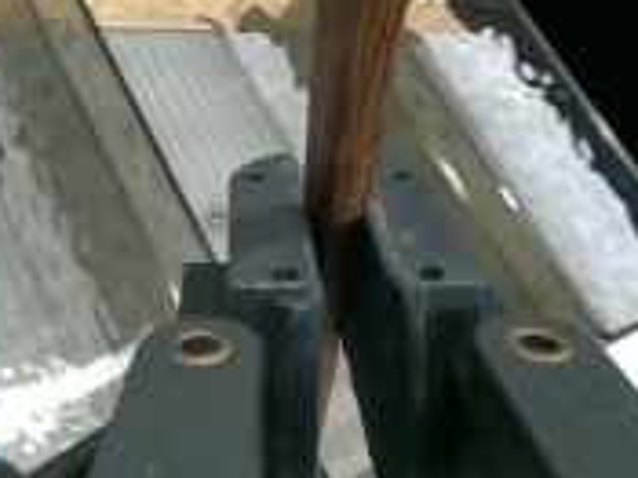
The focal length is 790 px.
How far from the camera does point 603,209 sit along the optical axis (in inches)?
20.12

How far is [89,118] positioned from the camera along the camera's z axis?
26.2 cm

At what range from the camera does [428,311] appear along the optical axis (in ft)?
0.261

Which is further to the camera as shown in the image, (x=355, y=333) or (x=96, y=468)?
(x=355, y=333)

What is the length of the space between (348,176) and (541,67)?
1.545 ft

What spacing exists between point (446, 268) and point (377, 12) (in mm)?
27

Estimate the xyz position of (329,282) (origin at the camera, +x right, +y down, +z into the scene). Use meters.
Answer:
(0.001, 0.005, 0.100)

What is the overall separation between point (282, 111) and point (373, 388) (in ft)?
1.188

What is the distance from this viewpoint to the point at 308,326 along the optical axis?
0.081 meters

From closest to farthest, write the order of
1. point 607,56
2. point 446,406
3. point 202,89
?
point 446,406 → point 202,89 → point 607,56

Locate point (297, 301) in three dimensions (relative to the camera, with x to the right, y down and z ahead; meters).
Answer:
(-0.002, 0.006, 0.080)

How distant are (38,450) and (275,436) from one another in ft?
0.694

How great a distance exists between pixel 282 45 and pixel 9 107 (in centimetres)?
20.3

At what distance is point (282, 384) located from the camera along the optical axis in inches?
3.23

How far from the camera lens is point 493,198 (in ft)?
1.282

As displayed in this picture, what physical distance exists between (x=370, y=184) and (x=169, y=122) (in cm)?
31.3

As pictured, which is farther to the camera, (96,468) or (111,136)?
(111,136)

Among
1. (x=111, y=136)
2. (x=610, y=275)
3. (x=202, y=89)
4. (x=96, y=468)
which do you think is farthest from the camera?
(x=610, y=275)

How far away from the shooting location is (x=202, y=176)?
383 mm

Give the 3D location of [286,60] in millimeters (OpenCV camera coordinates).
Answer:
(-20, -105, 458)

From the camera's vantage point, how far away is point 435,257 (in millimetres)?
85

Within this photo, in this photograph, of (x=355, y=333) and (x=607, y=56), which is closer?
(x=355, y=333)

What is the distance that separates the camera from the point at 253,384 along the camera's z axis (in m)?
0.068
